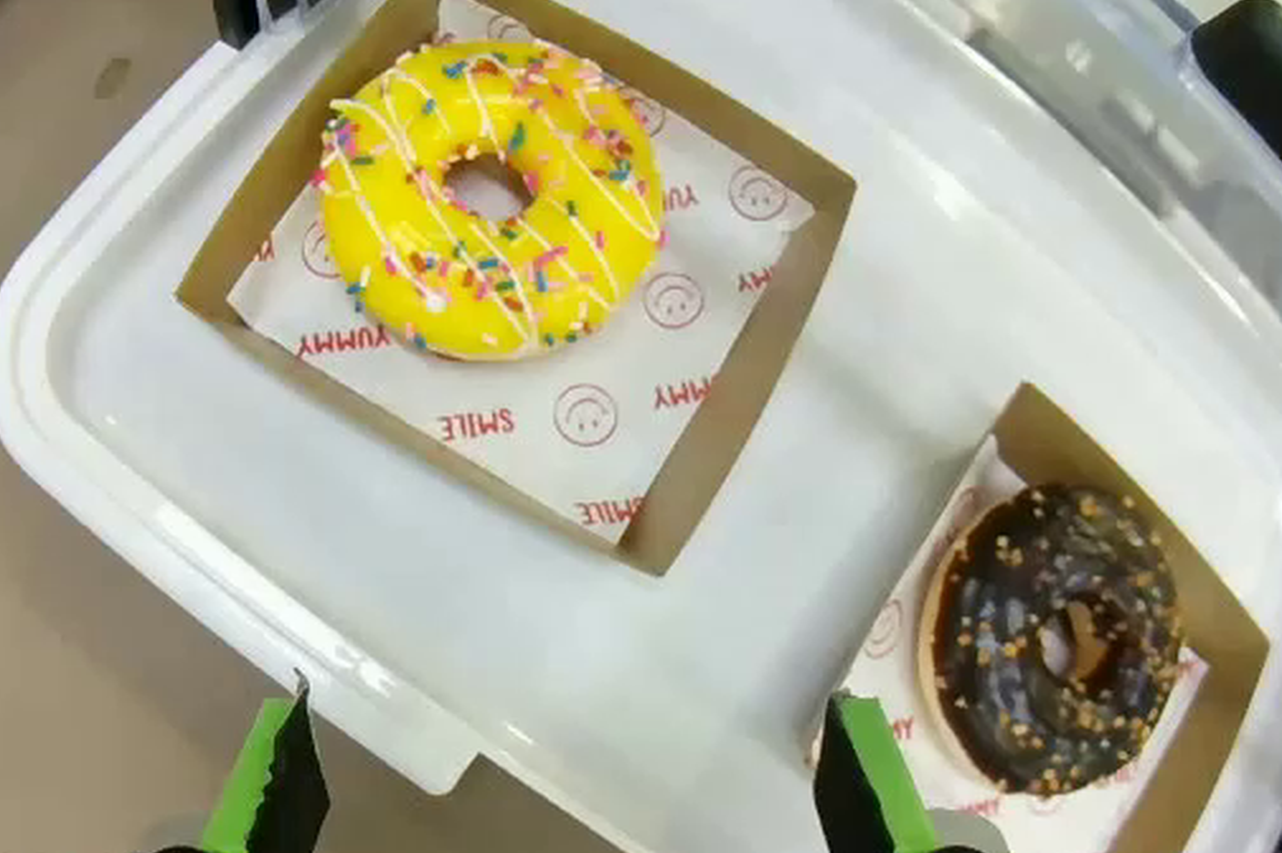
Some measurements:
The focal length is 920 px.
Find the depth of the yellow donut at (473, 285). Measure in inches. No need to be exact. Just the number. 9
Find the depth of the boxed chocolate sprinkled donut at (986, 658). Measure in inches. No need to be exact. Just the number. 9
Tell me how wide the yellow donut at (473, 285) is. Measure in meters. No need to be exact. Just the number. 0.09
